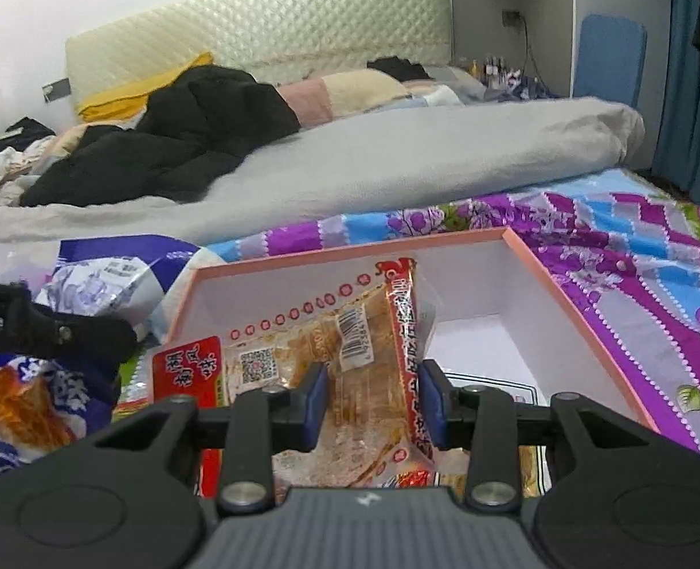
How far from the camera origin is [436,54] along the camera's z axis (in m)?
1.781

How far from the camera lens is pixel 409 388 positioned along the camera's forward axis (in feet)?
0.456

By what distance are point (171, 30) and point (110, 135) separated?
111.3 cm

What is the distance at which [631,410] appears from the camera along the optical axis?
23.0cm

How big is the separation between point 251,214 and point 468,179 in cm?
36.6

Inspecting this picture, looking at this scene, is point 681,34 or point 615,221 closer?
point 615,221

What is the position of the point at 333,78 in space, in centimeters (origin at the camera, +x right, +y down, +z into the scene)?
(-5.3, -60.7, 115.5)

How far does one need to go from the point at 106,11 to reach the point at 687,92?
291.6 centimetres

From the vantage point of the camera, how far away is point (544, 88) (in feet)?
5.607

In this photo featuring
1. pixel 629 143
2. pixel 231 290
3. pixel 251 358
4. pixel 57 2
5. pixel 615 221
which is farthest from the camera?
pixel 57 2

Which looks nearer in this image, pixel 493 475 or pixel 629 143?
pixel 493 475

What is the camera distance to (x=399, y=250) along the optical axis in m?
0.431

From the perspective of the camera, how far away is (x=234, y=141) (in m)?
0.879

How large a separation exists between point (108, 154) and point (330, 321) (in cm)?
80.2

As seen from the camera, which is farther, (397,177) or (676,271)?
(397,177)

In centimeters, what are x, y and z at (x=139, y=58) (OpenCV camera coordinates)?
(-94.9, -98.3, 152.5)

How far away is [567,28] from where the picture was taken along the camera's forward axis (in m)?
1.455

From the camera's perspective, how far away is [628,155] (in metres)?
0.864

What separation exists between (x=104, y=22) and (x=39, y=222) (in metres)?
1.437

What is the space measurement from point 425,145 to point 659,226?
45.5 centimetres

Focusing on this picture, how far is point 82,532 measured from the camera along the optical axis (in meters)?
0.043

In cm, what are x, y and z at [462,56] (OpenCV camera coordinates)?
(54.4, -112.1, 183.2)

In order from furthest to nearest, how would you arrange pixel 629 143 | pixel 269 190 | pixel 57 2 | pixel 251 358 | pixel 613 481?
pixel 57 2, pixel 629 143, pixel 269 190, pixel 251 358, pixel 613 481
